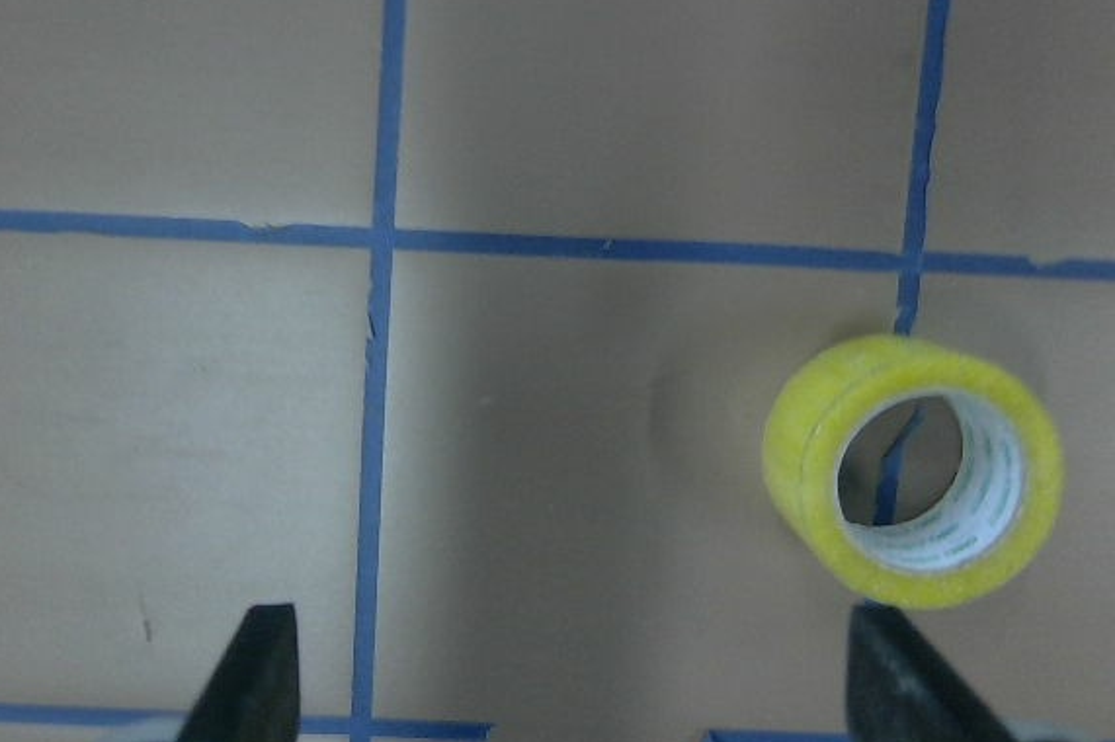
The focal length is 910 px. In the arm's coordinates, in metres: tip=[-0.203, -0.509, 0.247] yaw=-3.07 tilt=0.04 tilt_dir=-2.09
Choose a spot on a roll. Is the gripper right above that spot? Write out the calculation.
Roll: at (955, 553)
Where the gripper would land: (513, 384)
Gap right in the image ≈ 0.188 m
Gap up in the image ≈ -0.073 m
Image right, in the arm's axes = (cos(yaw), sin(yaw)) = (cos(-3.07), sin(-3.07)) = (-0.997, -0.072)
Image up, in the arm's axes = (-sin(yaw), cos(yaw)) = (0.072, -0.997)
Move = gap right × image right + gap up × image up = 0.188 × (-0.997, -0.072) + (-0.073) × (0.072, -0.997) = (-0.193, 0.059) m
Target = tip + move = (-0.203, -0.509) + (-0.193, 0.059) = (-0.396, -0.450) m
Length of the move = √((-0.193)² + 0.059²) = 0.202 m
Lined up (within 0.02 m)? 0.202 ≥ 0.02, so no
